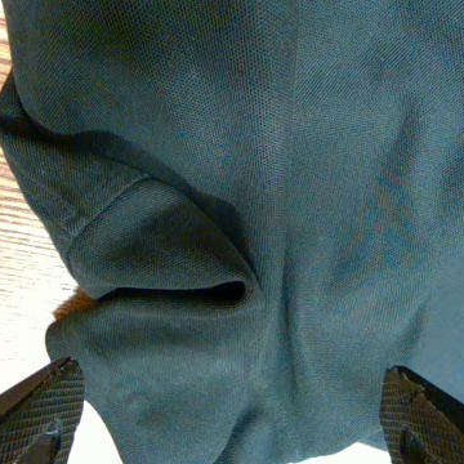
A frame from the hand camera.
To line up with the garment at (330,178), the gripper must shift right.
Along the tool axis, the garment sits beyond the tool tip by 0.09 metres.
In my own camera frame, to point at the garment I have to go up.
